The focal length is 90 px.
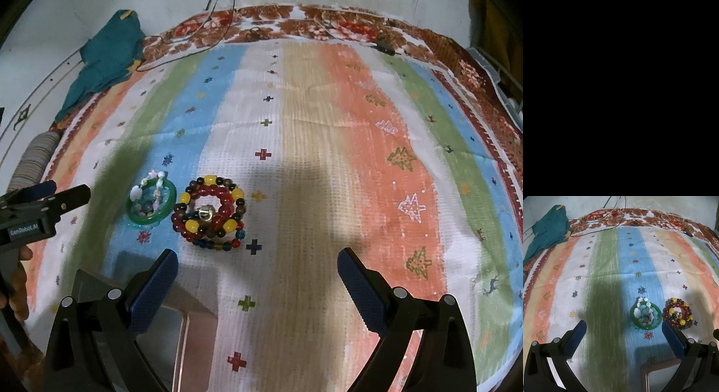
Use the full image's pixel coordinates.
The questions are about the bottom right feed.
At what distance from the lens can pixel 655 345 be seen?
0.575 feet

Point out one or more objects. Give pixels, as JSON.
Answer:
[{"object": "green glassy bangle", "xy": [645, 316]}]

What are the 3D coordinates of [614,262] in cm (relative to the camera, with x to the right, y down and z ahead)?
(-2.1, -10.6, 30.4)

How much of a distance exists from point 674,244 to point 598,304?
0.455m

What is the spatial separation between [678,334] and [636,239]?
43.1cm

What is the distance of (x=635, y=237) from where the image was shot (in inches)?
15.51

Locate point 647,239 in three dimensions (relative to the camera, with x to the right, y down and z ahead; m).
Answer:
(0.128, -0.271, 0.384)

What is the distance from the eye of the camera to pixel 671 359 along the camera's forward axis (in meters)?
0.151

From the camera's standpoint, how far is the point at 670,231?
458 millimetres

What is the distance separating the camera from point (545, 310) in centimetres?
22.2

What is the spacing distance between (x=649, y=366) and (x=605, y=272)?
286mm

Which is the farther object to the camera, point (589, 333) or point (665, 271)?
point (665, 271)

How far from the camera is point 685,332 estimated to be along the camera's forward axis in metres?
0.178

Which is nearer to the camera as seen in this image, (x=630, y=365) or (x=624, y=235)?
(x=630, y=365)

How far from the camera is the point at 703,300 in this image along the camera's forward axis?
0.213 metres

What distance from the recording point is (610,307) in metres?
0.225

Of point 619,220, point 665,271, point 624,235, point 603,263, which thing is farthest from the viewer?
point 619,220

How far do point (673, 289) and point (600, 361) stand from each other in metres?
0.264
